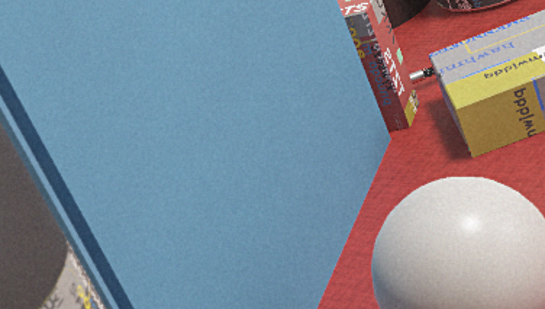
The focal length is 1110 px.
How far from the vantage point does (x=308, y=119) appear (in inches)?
19.31

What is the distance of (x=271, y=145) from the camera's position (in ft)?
1.497

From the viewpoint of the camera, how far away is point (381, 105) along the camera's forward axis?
573 millimetres

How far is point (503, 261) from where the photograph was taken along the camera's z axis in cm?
36.3

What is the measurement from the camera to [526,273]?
366mm

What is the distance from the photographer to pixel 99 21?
36.3cm
